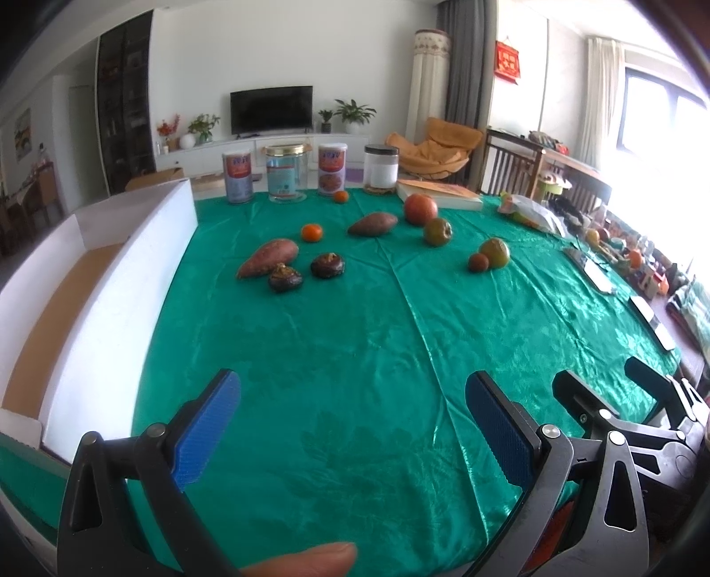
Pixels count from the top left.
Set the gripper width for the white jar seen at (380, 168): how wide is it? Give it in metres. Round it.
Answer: It measures about 0.08 m.
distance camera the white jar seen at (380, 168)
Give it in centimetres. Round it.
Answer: About 59 cm from the camera.
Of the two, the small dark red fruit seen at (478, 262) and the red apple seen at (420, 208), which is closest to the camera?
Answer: Pretty sure it's the small dark red fruit.
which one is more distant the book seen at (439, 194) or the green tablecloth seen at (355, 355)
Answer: It would be the book.
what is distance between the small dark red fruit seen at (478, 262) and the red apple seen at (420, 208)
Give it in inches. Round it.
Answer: 6 in or so.
